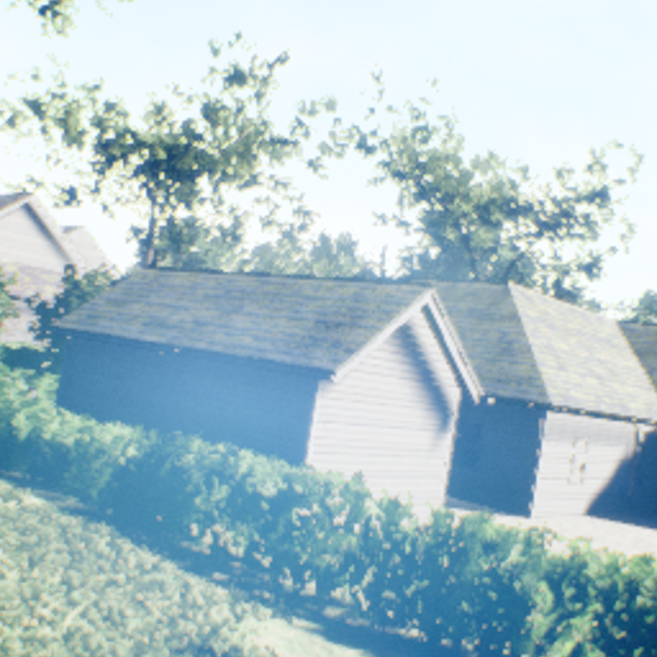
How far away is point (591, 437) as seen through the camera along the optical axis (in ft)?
88.0

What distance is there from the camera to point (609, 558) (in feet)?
33.2

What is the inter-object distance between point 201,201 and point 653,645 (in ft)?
96.4

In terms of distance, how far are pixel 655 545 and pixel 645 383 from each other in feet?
38.9

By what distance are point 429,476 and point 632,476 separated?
40.4ft

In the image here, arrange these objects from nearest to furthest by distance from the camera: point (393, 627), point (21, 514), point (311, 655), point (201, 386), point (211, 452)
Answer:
point (311, 655)
point (393, 627)
point (21, 514)
point (211, 452)
point (201, 386)

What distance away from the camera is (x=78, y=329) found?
23.4m

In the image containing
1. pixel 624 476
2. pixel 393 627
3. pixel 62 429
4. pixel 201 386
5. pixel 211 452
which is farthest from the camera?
pixel 624 476

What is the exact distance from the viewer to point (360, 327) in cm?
1794

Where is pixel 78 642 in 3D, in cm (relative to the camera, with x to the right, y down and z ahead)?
(-232, 293, 770)

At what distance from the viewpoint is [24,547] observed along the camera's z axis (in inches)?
442

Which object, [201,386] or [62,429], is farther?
[201,386]

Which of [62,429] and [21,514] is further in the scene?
[62,429]

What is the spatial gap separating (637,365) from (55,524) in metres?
28.1

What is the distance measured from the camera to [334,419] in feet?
57.8

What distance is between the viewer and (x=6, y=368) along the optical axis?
3227 cm

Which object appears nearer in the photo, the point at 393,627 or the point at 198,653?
the point at 198,653

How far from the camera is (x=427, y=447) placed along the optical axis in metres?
20.2

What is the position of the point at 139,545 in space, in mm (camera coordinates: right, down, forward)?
(-3038, 3512, 13361)

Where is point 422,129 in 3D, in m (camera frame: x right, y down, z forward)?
(6.06, -12.75, 52.62)

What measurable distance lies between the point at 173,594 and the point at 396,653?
115 inches

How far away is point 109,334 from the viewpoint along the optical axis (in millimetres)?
22274

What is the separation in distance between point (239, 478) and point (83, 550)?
274 centimetres
